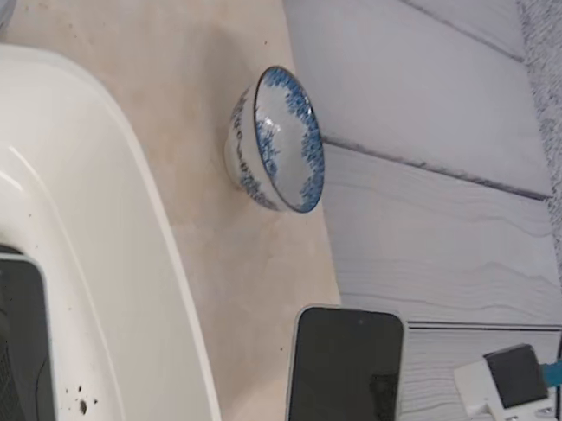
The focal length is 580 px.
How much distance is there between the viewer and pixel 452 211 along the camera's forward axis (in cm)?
72.6

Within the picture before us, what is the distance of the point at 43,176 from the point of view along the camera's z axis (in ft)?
1.098

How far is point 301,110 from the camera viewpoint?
603 mm

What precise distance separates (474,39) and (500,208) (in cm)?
16.6

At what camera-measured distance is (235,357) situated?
1.680ft

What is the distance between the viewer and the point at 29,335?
11.53 inches

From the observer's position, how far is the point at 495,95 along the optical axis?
2.313ft

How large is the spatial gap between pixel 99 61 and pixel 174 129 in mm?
90

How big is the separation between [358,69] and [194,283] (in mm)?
360

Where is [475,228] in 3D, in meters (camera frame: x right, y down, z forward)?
(0.203, 0.027, 0.722)

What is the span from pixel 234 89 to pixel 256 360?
24.8 centimetres

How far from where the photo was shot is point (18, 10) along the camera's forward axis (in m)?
0.369

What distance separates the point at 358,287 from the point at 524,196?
19.0cm

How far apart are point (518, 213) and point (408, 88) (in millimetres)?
171

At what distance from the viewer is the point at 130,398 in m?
0.347

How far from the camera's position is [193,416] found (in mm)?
331

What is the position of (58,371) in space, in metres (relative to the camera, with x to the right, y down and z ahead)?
(-0.136, 0.092, 0.330)

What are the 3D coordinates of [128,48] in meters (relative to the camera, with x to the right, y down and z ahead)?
(-0.120, -0.115, 0.463)
